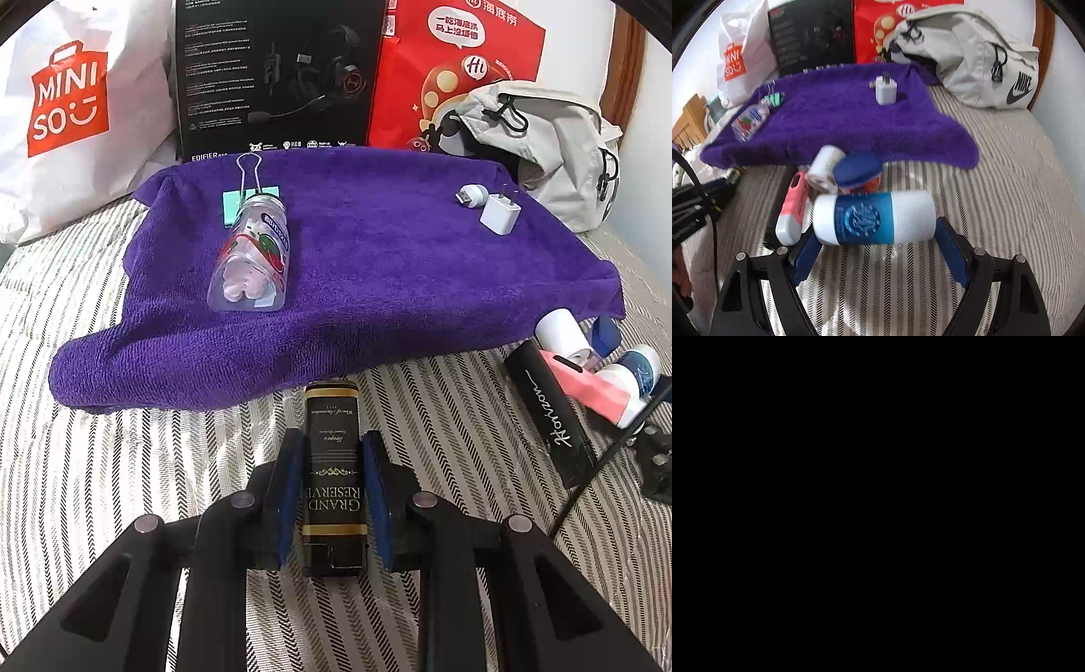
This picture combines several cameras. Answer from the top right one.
Could you figure out which of the blue-and-white bottle seen at x=874, y=218 and the striped bedsheet seen at x=1007, y=181 is farther away?
striped bedsheet

How far away does the surface at x=809, y=55 sit from the point where this was shot, in inches? Leave out the unit.
10.5

Compute the depth of the surface at x=795, y=164 in camera coordinates. Answer in inches. Leave out the unit.
5.9

the camera and the surface at x=910, y=159 more than 9 inches apart?
No

For my depth test, please say which of the surface at x=885, y=62 and the surface at x=949, y=143 is the farther object.
surface at x=885, y=62

